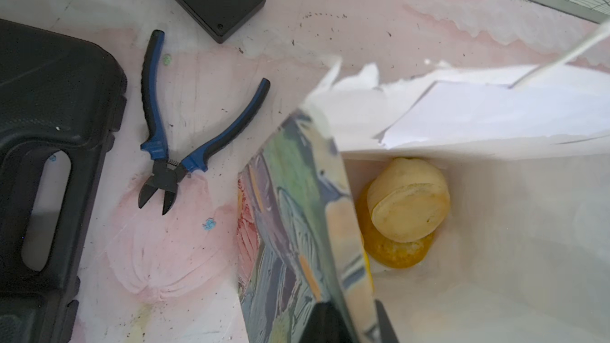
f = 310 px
Query: Give the fingertip-relative position of the black case seen at x=19, y=89, gripper frame. A rough figure will do.
Result: Roughly 21 cm left, 3 cm up and 13 cm forward.
